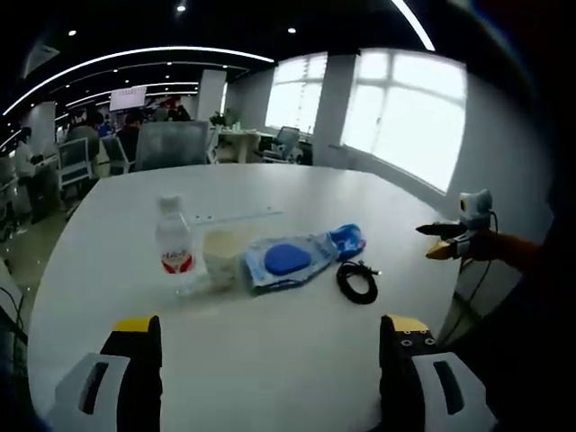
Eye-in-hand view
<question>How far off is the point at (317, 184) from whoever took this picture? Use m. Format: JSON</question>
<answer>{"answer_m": 0.825}</answer>
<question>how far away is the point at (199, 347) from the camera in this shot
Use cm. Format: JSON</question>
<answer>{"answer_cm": 22.1}</answer>
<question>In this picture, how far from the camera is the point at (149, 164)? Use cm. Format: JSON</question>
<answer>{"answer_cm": 89.9}</answer>
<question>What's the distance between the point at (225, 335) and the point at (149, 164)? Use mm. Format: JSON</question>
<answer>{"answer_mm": 1100}</answer>
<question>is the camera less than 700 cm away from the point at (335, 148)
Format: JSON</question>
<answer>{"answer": true}</answer>
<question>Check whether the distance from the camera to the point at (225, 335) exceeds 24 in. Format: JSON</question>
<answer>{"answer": false}</answer>
